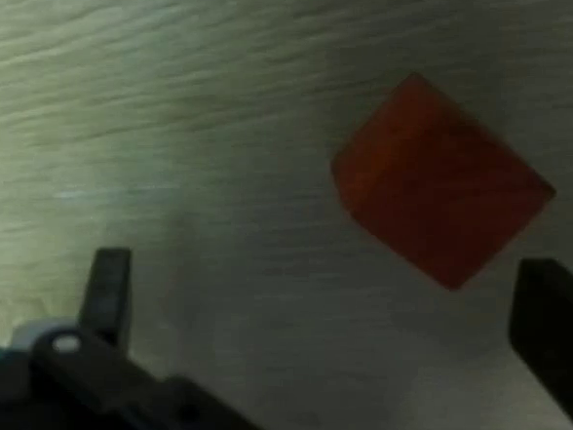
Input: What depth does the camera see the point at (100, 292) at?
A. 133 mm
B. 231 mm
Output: A
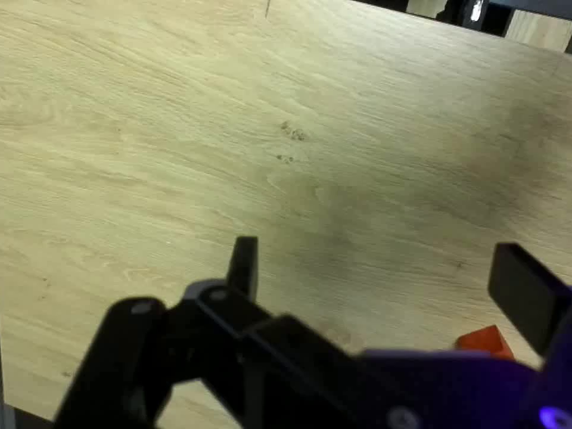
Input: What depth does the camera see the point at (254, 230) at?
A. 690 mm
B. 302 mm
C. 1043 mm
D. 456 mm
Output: D
